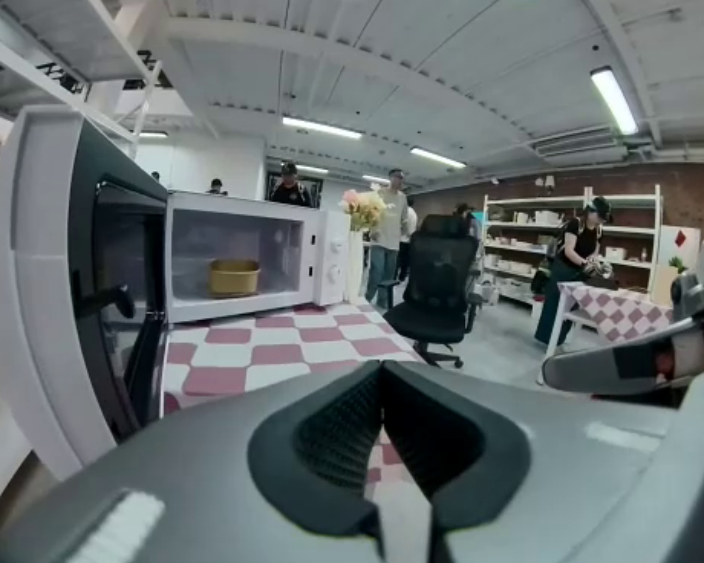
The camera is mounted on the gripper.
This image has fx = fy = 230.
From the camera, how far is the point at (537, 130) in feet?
~7.7 ft.
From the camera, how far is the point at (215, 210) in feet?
~1.3 ft.
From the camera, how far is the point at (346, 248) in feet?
~1.9 ft.
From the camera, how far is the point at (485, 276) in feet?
~13.0 ft.
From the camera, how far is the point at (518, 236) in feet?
~11.5 ft.
